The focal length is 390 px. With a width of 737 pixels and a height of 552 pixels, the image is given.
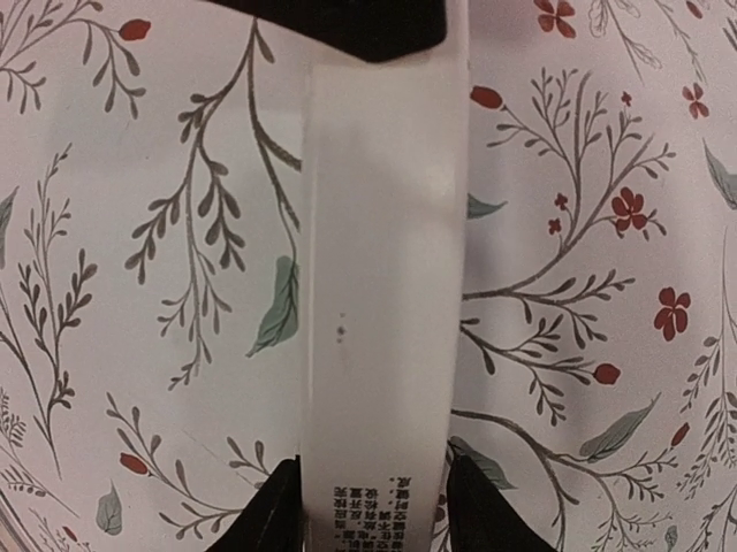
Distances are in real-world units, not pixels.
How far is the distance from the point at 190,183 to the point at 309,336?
2.09 inches

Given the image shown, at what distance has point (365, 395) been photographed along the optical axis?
6.9 cm

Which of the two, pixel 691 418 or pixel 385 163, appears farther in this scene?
pixel 691 418

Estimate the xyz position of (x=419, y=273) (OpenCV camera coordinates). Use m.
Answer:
(0.008, 0.000, 0.067)

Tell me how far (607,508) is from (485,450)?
0.061 metres

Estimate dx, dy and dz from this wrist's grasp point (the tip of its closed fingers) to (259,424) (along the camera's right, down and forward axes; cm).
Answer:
(-3.1, -1.2, 0.5)

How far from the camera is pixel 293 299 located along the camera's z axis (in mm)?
94

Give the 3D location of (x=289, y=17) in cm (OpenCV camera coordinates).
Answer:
(-1.2, -3.8, 4.8)

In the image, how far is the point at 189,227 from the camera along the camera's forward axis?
0.300 feet

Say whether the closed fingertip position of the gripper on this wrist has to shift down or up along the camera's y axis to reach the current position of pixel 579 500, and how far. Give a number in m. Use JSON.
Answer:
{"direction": "down", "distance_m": 0.022}

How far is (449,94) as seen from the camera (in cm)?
6.3

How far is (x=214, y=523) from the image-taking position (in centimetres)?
10.3

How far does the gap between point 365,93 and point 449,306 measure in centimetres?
4.0

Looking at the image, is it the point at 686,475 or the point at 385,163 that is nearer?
the point at 385,163

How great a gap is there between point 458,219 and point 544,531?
11.2 centimetres

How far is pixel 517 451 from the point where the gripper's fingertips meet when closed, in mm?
41

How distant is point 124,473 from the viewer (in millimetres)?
101

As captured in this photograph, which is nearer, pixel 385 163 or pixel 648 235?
pixel 385 163

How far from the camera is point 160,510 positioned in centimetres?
10.3

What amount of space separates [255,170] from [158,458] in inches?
3.55

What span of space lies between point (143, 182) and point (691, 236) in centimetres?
15.8

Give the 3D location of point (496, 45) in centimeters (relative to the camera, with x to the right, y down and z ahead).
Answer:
(3.3, -5.9, 8.6)

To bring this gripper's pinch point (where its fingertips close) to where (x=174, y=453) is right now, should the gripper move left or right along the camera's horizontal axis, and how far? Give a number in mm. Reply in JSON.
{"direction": "left", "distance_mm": 60}

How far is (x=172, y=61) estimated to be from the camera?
0.282ft

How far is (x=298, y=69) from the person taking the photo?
87 mm
